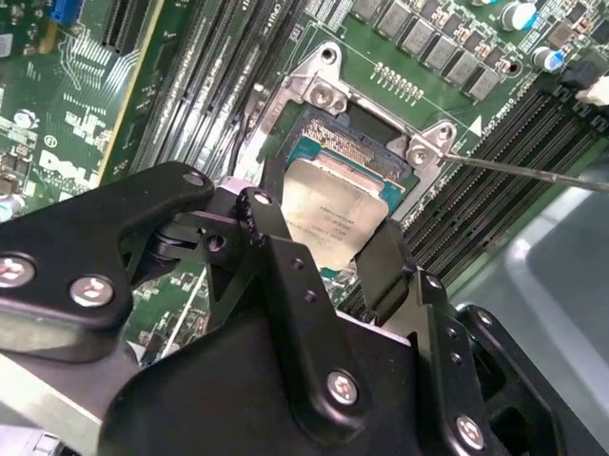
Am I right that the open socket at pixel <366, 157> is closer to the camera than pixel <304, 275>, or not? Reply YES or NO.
NO.

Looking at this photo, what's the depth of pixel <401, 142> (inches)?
6.0 inches or so.

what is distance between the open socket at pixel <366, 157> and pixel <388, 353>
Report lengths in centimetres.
Close to 8.7 centimetres.

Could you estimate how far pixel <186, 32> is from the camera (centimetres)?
Roughly 13.4 centimetres from the viewpoint.

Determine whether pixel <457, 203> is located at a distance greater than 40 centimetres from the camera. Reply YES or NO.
NO.

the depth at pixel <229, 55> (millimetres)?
138 millimetres, roughly.

